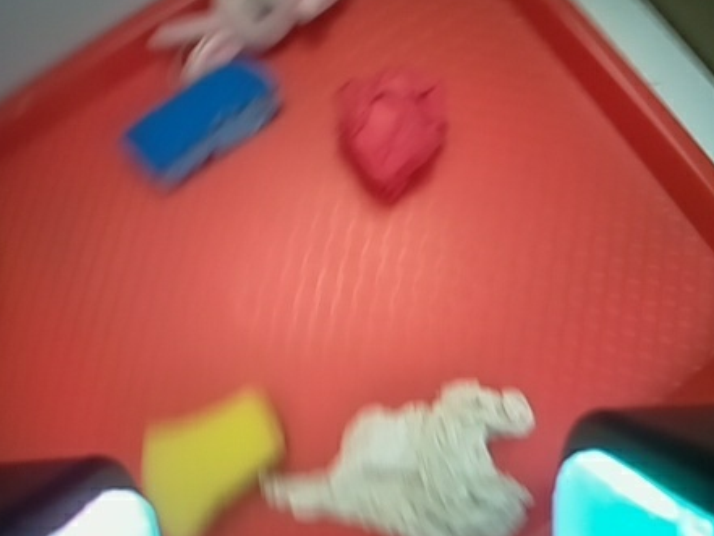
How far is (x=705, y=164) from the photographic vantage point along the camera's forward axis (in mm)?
232

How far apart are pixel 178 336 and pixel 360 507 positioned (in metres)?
0.11

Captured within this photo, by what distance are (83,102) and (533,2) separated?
0.24 m

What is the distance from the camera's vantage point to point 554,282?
0.802 ft

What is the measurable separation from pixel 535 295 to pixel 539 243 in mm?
25

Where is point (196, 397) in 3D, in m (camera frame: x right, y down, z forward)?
(-0.074, 0.060, 0.246)

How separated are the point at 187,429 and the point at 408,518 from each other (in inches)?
4.12

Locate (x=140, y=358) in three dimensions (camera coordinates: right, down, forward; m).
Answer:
(-0.103, 0.043, 0.251)

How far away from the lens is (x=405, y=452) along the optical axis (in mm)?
228

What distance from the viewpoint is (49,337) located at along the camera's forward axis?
255 mm

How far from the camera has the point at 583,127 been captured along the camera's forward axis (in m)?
0.26

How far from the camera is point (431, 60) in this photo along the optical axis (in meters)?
0.27

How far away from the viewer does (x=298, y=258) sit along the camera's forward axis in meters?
0.26

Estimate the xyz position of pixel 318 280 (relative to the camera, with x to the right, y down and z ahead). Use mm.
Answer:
(-18, 6, 252)

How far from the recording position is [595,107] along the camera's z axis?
258 millimetres

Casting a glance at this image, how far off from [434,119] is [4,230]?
0.23 metres

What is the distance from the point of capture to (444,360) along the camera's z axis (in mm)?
241

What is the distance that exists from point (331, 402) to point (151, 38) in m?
0.20
